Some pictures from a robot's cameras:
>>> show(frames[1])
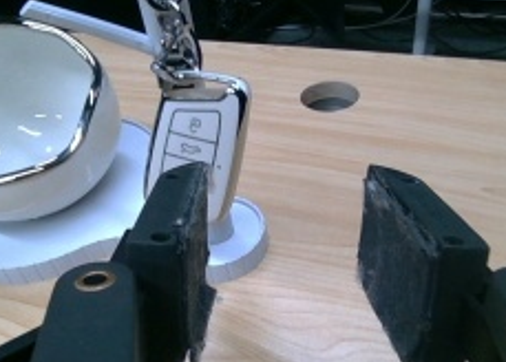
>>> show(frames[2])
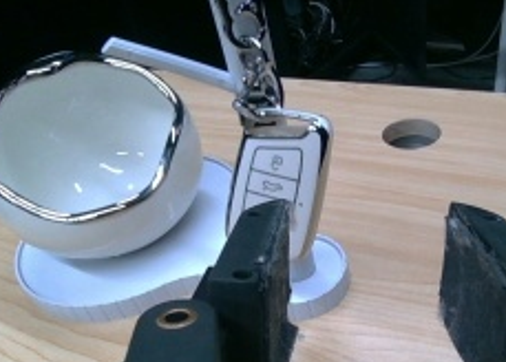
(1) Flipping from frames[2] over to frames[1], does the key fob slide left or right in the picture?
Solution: Left
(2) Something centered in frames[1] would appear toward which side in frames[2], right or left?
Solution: Right
